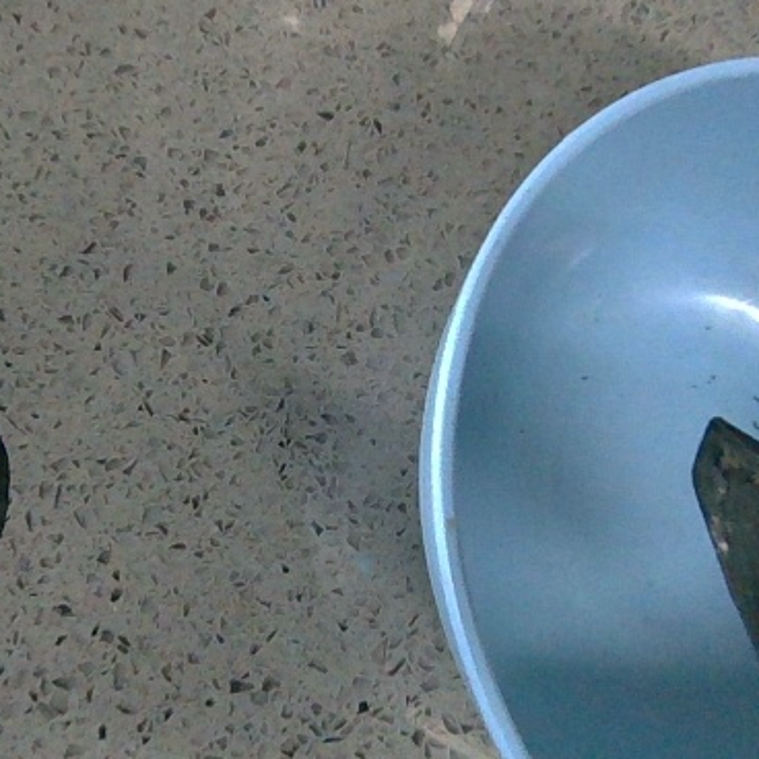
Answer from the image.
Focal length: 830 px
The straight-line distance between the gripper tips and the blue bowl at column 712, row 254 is 11.6 centimeters.
